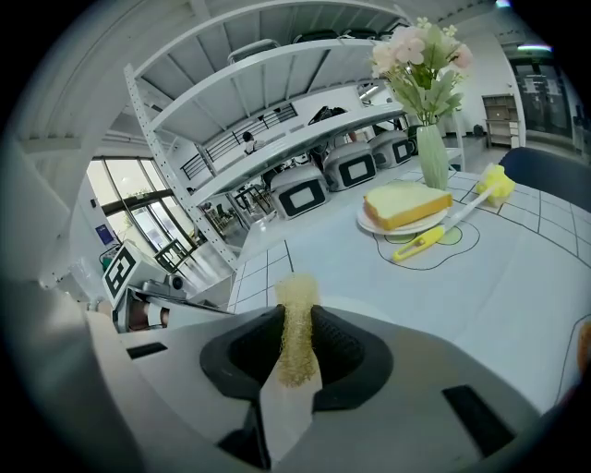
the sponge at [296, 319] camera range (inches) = 4.0
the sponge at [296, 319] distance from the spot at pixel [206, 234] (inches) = 25.5
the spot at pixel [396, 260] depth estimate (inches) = 5.8
